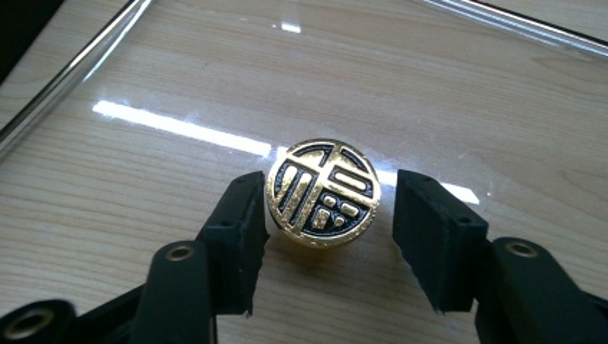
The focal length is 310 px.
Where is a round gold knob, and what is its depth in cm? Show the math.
Pixel: (321, 184)
Edge pixels: (323, 139), (323, 247)
Size in the image = 247 − 139 = 108 px
True size ≈ 3.3 cm
Distance = focal length × true size ÷ size in the image = 310 × 3.3 ÷ 108 = 9.5 cm
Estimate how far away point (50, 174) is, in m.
0.123
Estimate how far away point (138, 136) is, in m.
0.129
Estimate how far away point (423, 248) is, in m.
0.078
